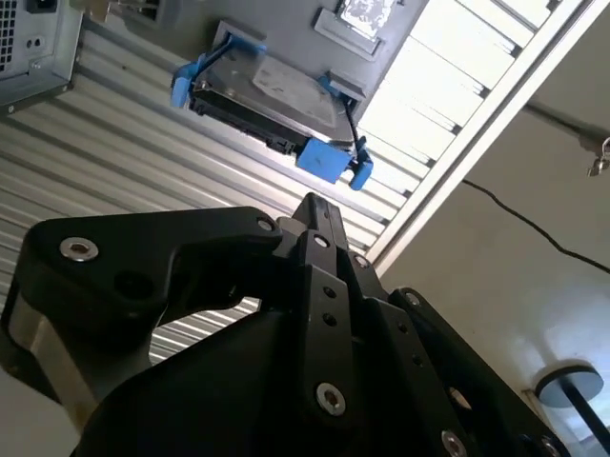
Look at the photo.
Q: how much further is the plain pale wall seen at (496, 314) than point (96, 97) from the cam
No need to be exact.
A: about 128 cm
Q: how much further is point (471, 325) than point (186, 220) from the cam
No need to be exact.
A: about 156 cm
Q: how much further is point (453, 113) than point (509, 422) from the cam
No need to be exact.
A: about 28 cm
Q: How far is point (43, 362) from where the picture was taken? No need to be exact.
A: about 7 cm
